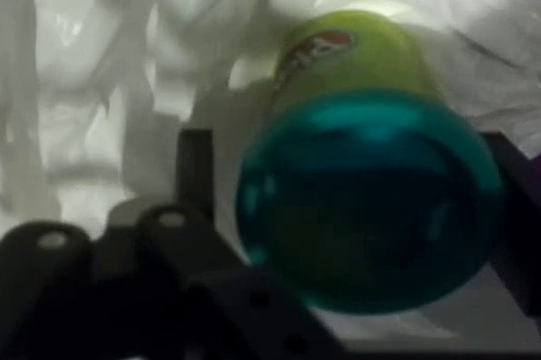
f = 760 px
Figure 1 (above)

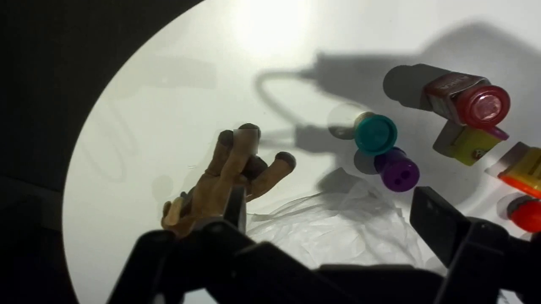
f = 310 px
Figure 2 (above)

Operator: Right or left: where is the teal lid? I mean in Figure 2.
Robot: right
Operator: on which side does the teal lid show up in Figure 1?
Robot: right
